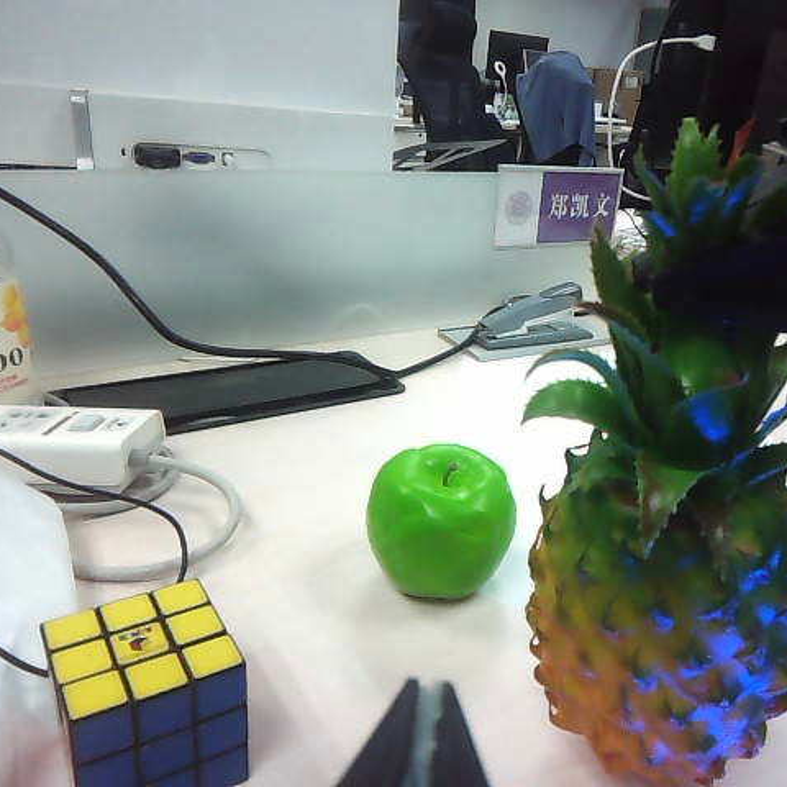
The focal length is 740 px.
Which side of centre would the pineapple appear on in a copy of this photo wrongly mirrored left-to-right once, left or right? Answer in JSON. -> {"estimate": "left"}
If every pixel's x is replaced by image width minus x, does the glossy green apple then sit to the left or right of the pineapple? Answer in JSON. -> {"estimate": "right"}
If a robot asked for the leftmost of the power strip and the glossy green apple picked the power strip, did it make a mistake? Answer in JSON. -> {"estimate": "no"}
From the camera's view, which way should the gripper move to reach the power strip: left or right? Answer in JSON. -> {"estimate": "left"}
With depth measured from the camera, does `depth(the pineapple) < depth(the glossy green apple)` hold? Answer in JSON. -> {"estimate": "yes"}
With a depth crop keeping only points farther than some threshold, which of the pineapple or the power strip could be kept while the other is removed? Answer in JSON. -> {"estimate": "the power strip"}
